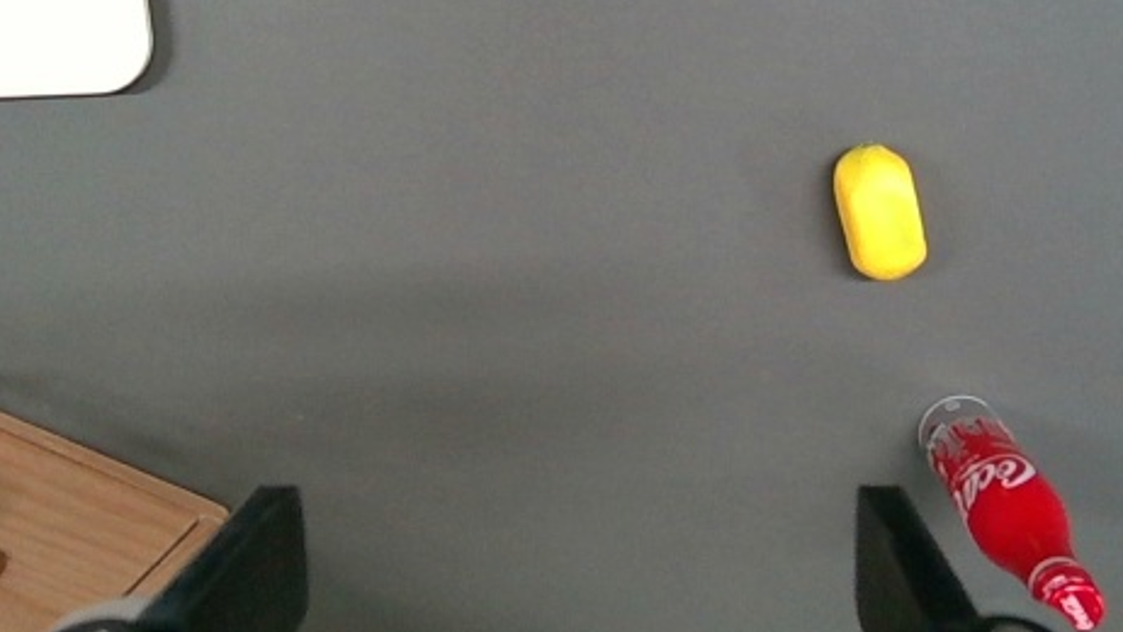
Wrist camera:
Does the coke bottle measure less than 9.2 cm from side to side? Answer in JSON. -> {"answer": true}
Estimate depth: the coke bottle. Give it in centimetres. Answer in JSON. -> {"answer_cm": 48.5}
